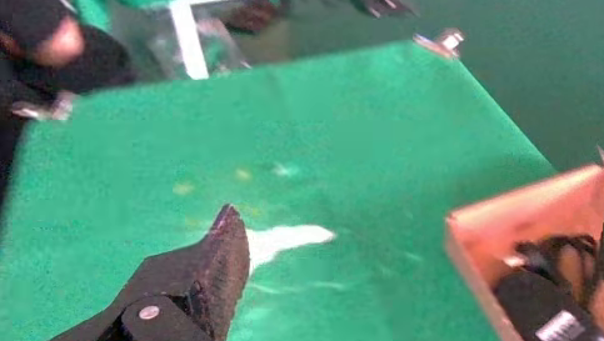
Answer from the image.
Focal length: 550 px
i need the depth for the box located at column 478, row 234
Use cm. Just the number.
51.5

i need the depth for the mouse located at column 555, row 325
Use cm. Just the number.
40.5

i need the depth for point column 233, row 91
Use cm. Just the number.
78.8

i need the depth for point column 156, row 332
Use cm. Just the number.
9.7

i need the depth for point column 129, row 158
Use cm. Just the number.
69.4

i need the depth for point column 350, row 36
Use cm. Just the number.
230.6

